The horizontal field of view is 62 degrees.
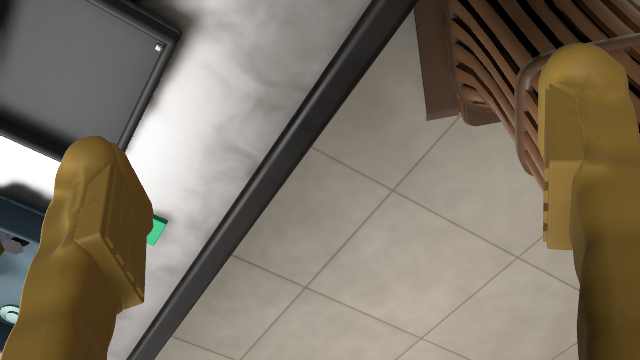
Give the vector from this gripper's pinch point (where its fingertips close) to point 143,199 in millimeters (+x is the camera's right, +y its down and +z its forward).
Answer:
(-48, 15, 5)

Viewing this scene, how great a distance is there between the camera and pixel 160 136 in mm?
479

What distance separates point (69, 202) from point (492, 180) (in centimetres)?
169.1

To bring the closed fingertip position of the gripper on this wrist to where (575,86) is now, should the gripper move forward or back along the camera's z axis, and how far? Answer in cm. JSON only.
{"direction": "back", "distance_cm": 2.8}

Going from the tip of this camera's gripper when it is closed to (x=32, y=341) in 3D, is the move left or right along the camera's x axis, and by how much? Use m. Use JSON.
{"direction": "left", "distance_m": 0.049}

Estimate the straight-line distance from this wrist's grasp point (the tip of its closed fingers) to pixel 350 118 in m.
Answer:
1.450

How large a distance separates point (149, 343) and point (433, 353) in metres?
1.811

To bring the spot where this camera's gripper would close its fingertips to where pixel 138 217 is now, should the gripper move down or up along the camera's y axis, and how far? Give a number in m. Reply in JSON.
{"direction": "down", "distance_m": 0.020}

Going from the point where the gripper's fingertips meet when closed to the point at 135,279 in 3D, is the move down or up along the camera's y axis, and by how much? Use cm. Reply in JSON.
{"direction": "down", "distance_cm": 3.2}

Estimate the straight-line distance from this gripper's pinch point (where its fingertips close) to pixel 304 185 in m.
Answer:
1.586

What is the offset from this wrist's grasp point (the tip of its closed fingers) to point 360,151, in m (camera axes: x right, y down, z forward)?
(0.123, -0.078, 1.505)

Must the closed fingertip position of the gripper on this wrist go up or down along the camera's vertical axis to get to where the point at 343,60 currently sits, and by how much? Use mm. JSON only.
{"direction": "up", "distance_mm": 84}

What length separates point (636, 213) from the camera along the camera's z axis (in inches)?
3.17

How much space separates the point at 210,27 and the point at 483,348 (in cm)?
210.7

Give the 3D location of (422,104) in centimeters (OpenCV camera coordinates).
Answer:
(29.7, -21.9, 154.1)

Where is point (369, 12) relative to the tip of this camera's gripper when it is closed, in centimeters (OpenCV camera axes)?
(3.6, -11.6, 26.5)

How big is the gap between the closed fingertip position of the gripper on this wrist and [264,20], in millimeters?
305

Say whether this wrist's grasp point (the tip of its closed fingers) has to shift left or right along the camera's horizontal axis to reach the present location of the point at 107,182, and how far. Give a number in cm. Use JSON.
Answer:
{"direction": "left", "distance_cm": 5.0}

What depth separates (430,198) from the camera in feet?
5.722

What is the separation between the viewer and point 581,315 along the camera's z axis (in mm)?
75
